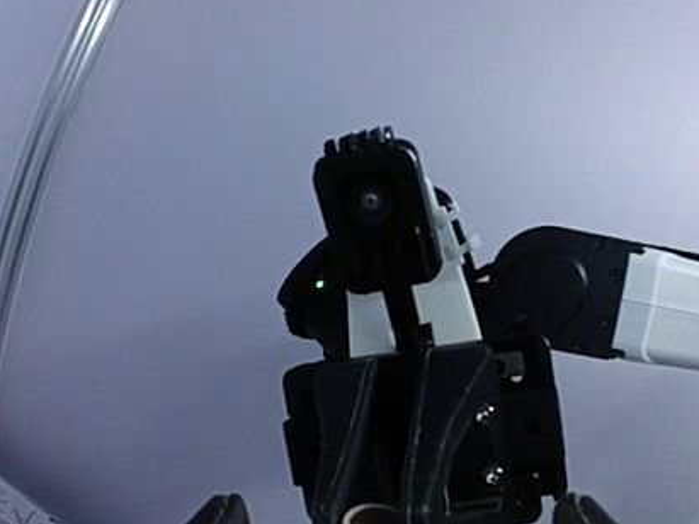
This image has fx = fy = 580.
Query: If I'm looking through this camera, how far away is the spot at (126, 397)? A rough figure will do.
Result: The spot at (126, 397) sits about 58cm away.
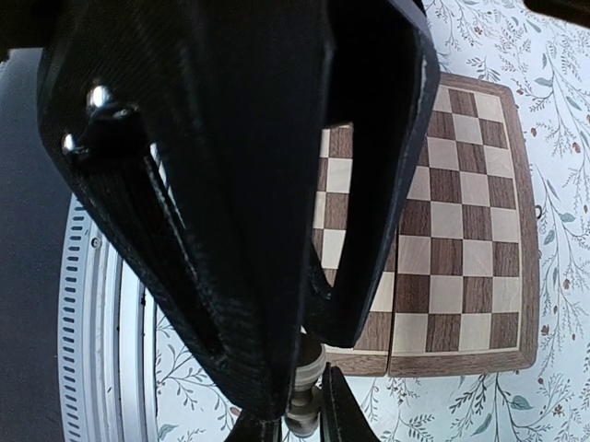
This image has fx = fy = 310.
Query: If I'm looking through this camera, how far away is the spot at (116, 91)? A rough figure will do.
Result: The spot at (116, 91) sits about 3cm away.
